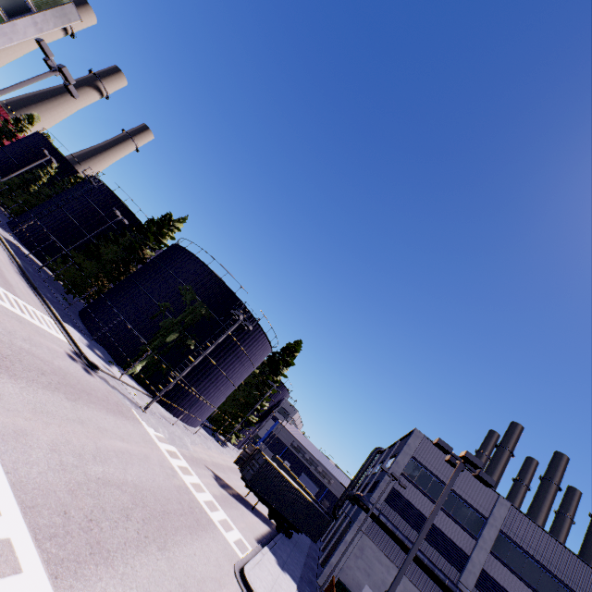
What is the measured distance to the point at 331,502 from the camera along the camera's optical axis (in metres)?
64.8

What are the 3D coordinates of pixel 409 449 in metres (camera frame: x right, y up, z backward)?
(10.73, -14.50, -28.03)

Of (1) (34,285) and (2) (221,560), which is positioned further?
(1) (34,285)

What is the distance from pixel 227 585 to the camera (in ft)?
40.7

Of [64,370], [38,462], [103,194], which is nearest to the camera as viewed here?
[38,462]

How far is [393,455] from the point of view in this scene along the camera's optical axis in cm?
3262

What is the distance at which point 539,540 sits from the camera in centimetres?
2392

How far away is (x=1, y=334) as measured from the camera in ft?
44.9

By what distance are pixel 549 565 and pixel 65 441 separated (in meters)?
34.6

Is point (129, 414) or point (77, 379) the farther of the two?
point (129, 414)

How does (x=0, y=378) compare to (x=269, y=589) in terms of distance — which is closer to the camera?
(x=0, y=378)

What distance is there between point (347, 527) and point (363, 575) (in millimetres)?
7207

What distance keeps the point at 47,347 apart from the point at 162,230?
22.6 metres

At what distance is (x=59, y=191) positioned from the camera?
4600 centimetres

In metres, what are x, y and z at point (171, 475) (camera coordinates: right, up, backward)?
(-7.11, -10.28, -16.91)

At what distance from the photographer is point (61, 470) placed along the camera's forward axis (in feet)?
31.8

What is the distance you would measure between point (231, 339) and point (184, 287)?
23.6 ft

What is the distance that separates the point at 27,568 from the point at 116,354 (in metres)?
22.9

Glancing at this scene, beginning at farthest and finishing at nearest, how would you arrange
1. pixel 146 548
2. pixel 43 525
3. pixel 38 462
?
pixel 146 548
pixel 38 462
pixel 43 525

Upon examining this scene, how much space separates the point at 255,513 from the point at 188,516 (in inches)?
540

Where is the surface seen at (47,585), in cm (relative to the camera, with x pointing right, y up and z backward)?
(-538, -626, -641)

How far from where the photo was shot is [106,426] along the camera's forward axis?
15.1 m

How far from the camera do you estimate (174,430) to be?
24781mm
